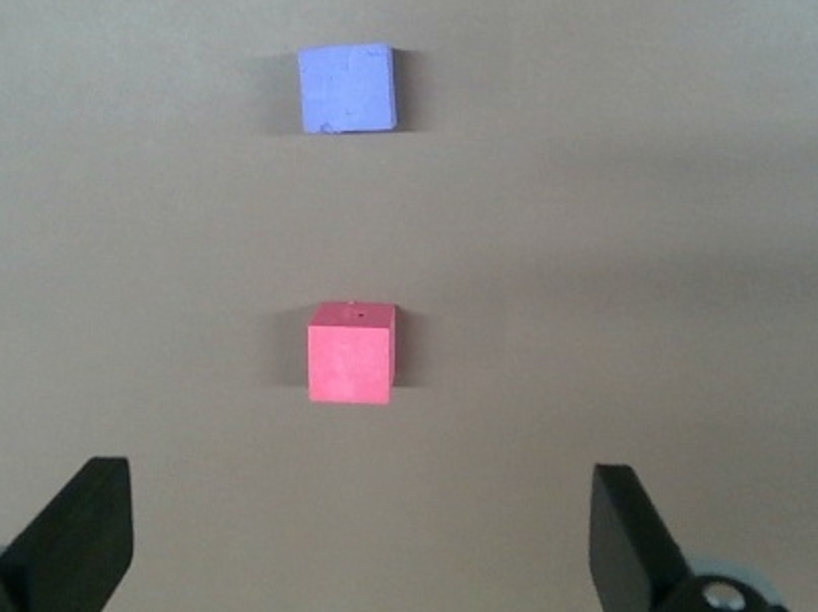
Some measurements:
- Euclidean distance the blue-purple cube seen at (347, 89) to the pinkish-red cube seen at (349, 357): 7.6 in.
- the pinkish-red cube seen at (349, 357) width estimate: 2.6 in.
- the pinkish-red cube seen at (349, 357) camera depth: 22.6 in.
